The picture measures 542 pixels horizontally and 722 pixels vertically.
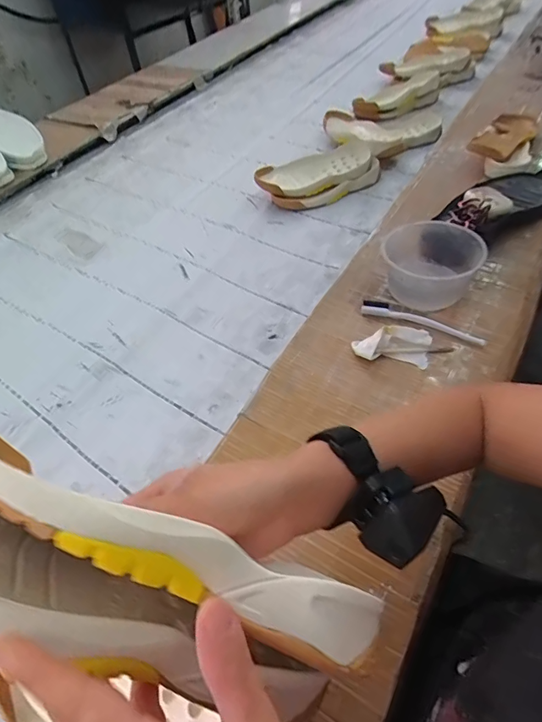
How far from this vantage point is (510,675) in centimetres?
24.7

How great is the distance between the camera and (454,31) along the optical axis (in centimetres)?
149.3

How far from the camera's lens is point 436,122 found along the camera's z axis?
105.7cm

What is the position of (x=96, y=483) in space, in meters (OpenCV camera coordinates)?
(-0.215, 0.151, 0.534)

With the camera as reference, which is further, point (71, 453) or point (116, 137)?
point (116, 137)

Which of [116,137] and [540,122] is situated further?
[116,137]

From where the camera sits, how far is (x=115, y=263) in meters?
0.842

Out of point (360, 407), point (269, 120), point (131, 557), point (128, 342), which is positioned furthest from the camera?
point (269, 120)

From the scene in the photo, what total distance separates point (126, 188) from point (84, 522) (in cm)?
103.7

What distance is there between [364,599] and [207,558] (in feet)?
0.265

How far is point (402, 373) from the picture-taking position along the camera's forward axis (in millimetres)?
564

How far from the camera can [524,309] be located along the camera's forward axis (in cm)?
62.2

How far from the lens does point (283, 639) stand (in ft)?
0.611

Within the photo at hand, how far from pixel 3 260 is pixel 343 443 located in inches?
34.21

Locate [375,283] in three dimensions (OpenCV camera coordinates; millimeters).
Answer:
(165, -122, 683)

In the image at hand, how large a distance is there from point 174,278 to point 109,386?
0.252 meters

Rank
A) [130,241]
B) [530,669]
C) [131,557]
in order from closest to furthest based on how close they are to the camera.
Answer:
1. [131,557]
2. [530,669]
3. [130,241]

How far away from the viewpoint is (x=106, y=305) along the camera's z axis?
0.758 m

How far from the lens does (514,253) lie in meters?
0.701

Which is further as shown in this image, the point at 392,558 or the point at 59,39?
the point at 59,39

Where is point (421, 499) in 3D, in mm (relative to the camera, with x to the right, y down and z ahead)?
(96, 88, 275)

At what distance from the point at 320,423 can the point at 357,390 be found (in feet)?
0.225

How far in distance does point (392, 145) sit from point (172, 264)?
599 millimetres
